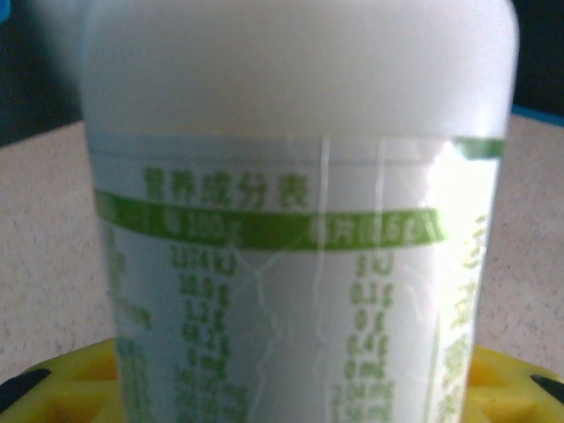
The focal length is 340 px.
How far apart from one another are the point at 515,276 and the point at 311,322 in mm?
317

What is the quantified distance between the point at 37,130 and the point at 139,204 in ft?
1.813

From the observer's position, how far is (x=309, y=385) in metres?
0.046

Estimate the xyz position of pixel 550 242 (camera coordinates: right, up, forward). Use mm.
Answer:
(254, -30, 322)

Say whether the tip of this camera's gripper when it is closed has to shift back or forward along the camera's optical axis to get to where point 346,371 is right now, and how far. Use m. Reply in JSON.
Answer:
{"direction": "back", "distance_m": 0.047}

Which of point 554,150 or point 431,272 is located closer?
point 431,272

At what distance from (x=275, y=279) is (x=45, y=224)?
1.248ft

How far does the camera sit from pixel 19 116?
45.8 centimetres

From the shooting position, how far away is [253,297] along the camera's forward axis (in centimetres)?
4.5

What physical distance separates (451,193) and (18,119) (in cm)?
57.2

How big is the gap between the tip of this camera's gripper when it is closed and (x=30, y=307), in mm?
269

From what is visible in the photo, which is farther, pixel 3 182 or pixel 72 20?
pixel 72 20

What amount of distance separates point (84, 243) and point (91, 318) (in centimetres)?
8.9

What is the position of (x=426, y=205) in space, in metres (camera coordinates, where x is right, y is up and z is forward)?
(0.020, 0.001, 0.046)

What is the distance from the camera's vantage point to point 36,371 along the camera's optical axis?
6.3 cm

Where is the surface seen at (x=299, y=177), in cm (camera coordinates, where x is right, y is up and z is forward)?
(0.2, 0.4, 4.4)

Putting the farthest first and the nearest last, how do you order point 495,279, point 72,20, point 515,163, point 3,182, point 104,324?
1. point 72,20
2. point 515,163
3. point 3,182
4. point 495,279
5. point 104,324

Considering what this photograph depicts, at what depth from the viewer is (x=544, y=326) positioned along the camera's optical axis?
0.833 ft

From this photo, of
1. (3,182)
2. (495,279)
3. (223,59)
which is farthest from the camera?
(3,182)

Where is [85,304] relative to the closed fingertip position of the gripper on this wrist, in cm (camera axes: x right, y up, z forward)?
(-15.7, -4.0, 17.8)

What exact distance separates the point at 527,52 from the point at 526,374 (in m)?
0.656

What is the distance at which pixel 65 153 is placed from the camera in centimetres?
44.7

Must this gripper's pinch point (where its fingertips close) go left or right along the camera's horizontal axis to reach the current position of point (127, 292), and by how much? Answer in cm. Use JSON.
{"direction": "left", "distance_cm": 2.5}

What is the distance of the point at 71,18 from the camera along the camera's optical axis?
0.458 metres

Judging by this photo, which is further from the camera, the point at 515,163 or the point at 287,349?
the point at 515,163

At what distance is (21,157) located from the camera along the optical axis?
1.446 feet

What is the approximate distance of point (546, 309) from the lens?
0.265 metres
